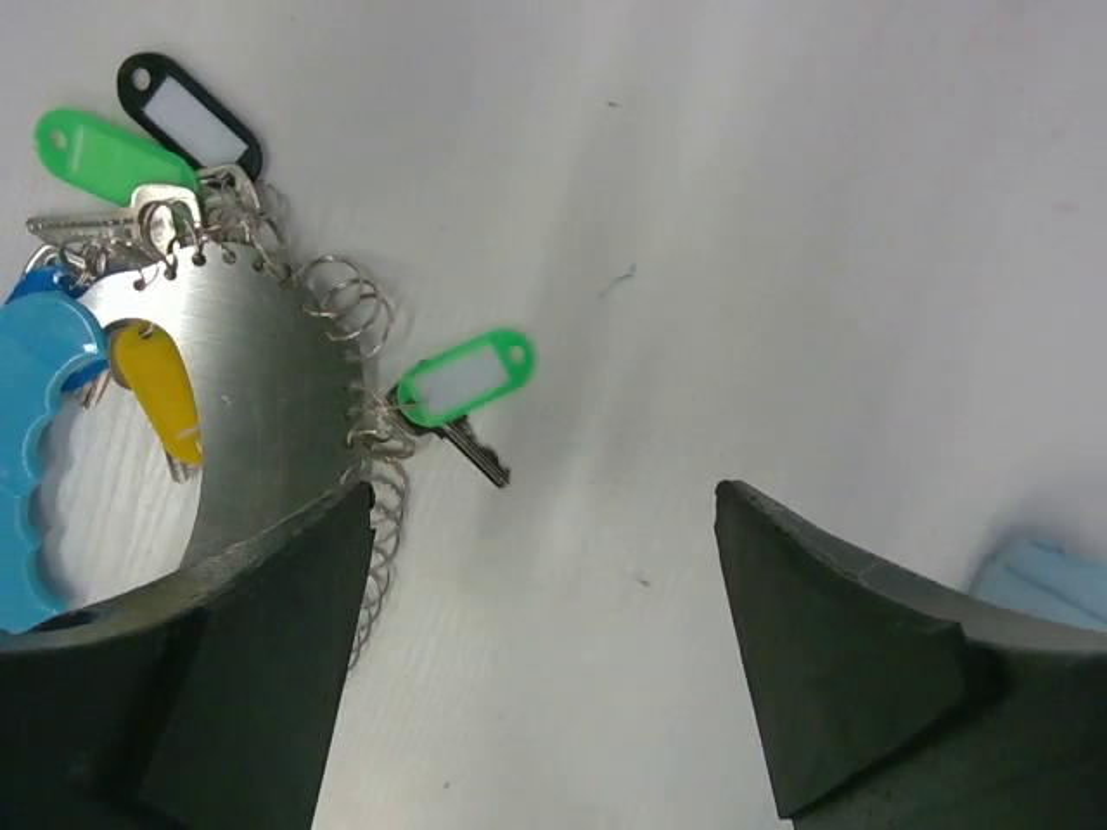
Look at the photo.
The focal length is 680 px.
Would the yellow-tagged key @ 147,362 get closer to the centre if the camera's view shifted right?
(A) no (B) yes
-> A
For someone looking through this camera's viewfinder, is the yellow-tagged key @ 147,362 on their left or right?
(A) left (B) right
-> A
